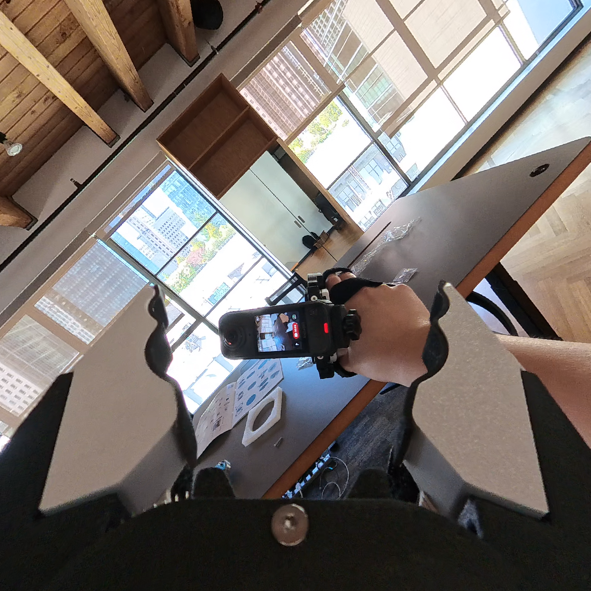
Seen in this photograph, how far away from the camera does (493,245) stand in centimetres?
58.0

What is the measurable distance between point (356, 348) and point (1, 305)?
4.487 meters

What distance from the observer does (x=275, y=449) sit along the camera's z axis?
633 millimetres

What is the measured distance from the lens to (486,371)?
0.268ft

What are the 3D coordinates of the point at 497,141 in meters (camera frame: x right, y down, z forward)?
(2.701, -2.030, 4.236)

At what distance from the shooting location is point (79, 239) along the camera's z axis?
3.495 meters

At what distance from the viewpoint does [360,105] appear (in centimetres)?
421.8

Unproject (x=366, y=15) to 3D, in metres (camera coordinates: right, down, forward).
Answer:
(0.887, -3.450, 4.037)

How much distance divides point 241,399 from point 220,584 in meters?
1.002

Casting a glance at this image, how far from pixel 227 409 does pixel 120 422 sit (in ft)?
3.211

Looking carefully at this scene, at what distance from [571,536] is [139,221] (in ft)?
14.286

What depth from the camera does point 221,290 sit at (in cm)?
419.0

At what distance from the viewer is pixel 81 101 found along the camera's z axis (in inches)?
102.56

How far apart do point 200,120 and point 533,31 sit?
4945 millimetres

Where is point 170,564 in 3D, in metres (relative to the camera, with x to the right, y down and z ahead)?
(-0.018, 0.040, 0.045)

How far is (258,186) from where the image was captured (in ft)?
13.014

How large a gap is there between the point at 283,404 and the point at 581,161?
77.8 centimetres

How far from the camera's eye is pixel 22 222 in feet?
10.564
